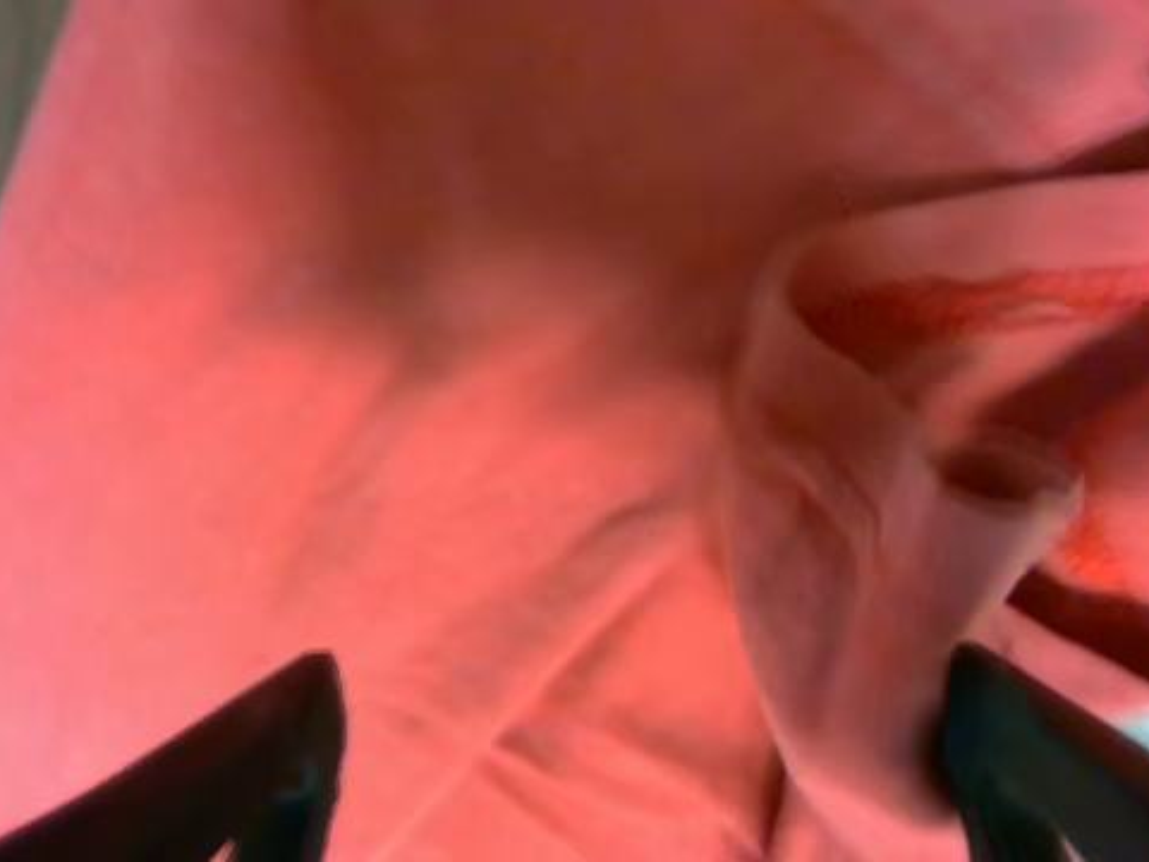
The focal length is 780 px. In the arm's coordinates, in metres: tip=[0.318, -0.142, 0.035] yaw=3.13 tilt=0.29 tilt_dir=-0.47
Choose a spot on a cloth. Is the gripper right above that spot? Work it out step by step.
Cloth: at (613, 357)
Going straight down, the gripper lands at: (704, 549)
Error right in the picture ≈ -0.016 m
Error up in the picture ≈ 0.034 m
Picture right, in the arm's axes = (cos(yaw), sin(yaw)) = (cos(3.13), sin(3.13)) = (-1.000, 0.012)
Picture up, in the arm's axes = (-sin(yaw), cos(yaw)) = (-0.012, -1.000)
Move = error right · picture right + error up · picture up = -0.016 · (-1.000, 0.012) + 0.034 · (-0.012, -1.000) = (0.016, -0.034) m
Goal = tip + move = (0.318, -0.142) + (0.016, -0.034) = (0.334, -0.176) m
Distance to move = √(0.016² + (-0.034)²) = 0.038 m
Lined up (within 0.02 m)? 0.038 ≥ 0.02, so no
